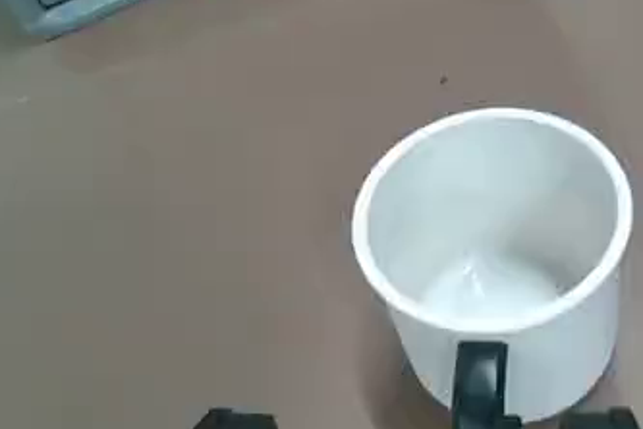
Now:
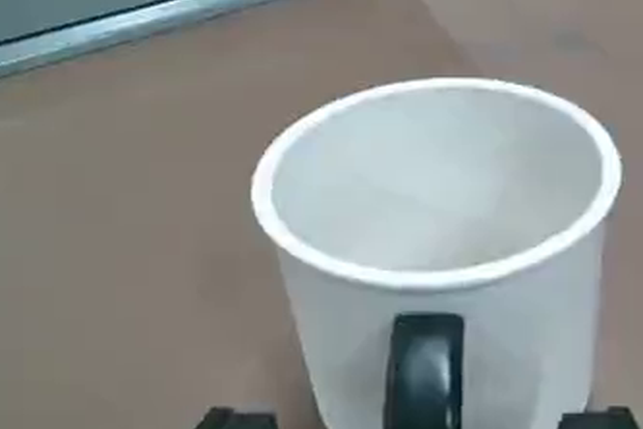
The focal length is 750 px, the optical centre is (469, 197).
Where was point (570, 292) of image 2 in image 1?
[585, 318]
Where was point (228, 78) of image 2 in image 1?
[315, 8]
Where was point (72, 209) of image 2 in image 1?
[202, 156]
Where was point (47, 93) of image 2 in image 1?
[161, 27]
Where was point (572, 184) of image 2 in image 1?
[595, 209]
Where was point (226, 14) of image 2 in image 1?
out of view
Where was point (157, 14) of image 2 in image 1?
out of view
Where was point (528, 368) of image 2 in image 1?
[555, 363]
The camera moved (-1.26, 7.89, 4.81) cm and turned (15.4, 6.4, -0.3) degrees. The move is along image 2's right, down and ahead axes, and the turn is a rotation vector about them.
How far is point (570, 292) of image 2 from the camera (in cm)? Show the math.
Same point in image 1: (585, 318)
Lens distortion: small
Corrected for the turn = (585, 318) rotated by (-15.4, -6.4, 0.3) degrees = (505, 538)
Parallax in y = 538 - 292 = 246 px
Pixels from centre = 538 - 197 = 341 px
Depth = (focal length · move down - pixels from centre · move ahead) / parallax = (750 · 7.89 - 341 · 4.81) / 246 = (5917.5 - 1640.21) / 246 = 4277.29 / 246 = 17.4 cm
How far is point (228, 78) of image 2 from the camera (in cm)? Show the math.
Same point in image 1: (315, 8)
Lens distortion: small
Corrected for the turn = (315, 8) rotated by (-15.4, -6.4, 0.3) degrees = (232, 210)
Parallax in y = 210 - 78 = 132 px
Pixels from centre = 210 - 197 = 13 px
Depth = (focal length · move down - pixels from centre · move ahead) / parallax = (750 · 7.89 - 13 · 4.81) / 132 = (5917.5 - 62.53) / 132 = 5854.97 / 132 = 44.4 cm
